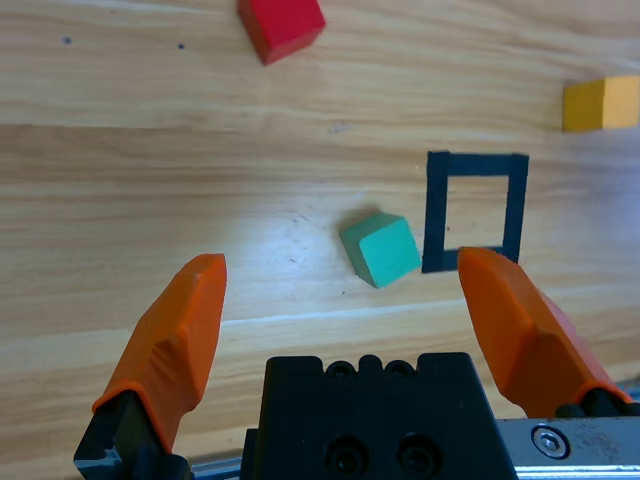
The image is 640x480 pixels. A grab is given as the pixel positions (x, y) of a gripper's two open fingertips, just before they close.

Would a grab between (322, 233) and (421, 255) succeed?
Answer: Yes

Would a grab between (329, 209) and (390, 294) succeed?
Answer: Yes

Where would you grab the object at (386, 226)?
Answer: [[329, 274], [416, 219]]

